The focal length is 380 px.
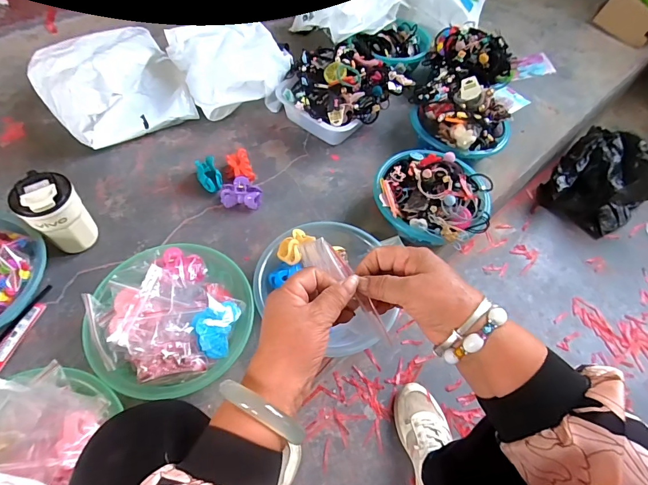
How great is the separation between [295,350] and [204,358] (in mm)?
300

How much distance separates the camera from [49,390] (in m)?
0.49

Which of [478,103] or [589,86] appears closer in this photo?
[478,103]

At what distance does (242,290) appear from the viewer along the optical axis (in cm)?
61.0

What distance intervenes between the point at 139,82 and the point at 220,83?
8.09 inches

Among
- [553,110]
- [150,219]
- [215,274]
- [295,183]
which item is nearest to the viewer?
[215,274]

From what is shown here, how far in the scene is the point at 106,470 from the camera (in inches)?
11.18

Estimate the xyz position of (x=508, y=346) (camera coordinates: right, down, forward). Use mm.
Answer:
(139, 79, 283)

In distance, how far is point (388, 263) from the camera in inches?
13.48

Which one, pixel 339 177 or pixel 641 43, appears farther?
pixel 641 43

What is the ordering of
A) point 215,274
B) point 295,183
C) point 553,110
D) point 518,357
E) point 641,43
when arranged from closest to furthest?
point 518,357 → point 215,274 → point 295,183 → point 553,110 → point 641,43

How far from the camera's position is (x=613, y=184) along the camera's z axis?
101.5 centimetres

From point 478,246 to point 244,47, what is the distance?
2.577 feet

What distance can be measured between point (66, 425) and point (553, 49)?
63.78 inches

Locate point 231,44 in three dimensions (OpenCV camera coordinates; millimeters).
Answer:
(-216, -462, 879)

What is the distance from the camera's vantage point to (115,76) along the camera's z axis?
0.77 metres

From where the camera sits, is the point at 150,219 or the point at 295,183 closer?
the point at 150,219

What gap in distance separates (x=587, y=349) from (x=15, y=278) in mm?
1143

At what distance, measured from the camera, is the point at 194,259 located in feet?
1.94

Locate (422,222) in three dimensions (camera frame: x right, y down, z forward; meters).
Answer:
(0.181, -0.036, 0.692)

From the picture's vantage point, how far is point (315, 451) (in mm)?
714

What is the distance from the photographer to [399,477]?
699mm

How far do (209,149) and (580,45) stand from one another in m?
1.33
